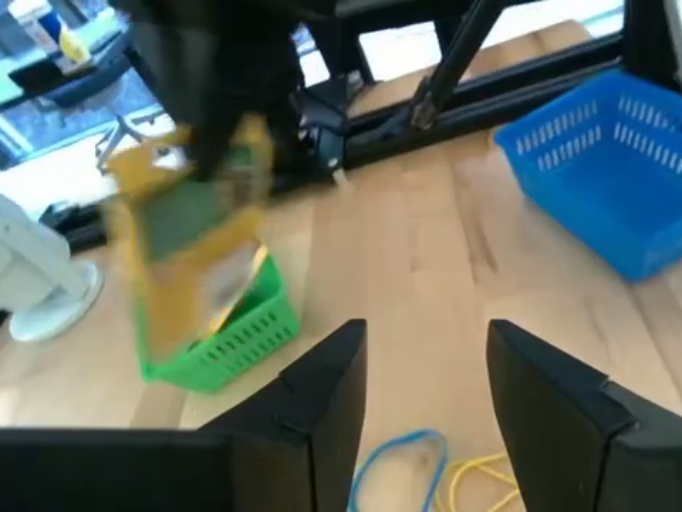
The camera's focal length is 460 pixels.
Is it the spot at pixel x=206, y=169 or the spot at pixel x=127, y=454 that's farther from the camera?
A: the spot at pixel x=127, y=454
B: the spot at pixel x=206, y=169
B
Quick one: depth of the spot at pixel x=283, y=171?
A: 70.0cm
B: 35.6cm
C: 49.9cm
C
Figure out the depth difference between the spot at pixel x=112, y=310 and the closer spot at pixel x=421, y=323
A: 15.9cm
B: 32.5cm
A
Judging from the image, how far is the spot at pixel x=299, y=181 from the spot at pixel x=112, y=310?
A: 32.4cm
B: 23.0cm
B
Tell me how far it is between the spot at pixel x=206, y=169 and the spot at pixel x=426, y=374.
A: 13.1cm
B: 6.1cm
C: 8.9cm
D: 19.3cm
D
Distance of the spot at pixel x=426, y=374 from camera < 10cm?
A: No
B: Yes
A
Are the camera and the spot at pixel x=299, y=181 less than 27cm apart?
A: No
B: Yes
A
